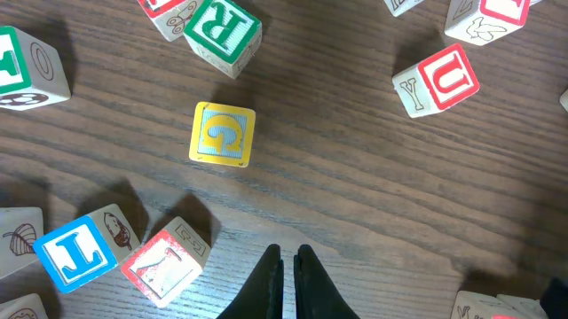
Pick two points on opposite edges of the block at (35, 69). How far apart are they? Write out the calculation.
Actual size ≈ 3.6 cm
Edge pixels: (35, 38), (35, 106)
Size in pixels = 106 − 38 = 68 px
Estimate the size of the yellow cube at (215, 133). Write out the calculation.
Actual size ≈ 3.0 cm
Edge pixels: (193, 130), (252, 138)
Size in pixels = √((252 − 193)² + (138 − 130)²) = 60 px
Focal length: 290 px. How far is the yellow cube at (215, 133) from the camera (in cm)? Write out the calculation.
Distance from the camera = focal length × actual size ÷ size in pixels = 290 × 3.0 ÷ 60 = 14.5 cm
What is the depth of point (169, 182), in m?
0.172
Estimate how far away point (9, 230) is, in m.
0.142
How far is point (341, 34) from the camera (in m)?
0.182
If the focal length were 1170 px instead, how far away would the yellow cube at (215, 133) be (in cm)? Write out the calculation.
Distance from the camera = focal length × actual size ÷ size in pixels = 1170 × 3.0 ÷ 60 = 58.5 cm
